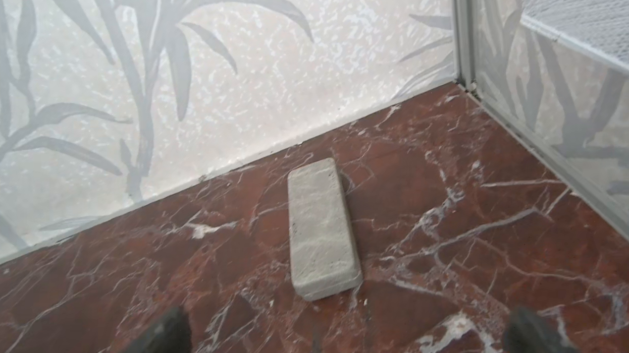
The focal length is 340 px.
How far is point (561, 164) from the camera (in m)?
0.421
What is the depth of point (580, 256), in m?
0.315
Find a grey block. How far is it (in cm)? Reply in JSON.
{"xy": [324, 260], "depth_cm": 34.3}
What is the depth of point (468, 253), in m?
0.345
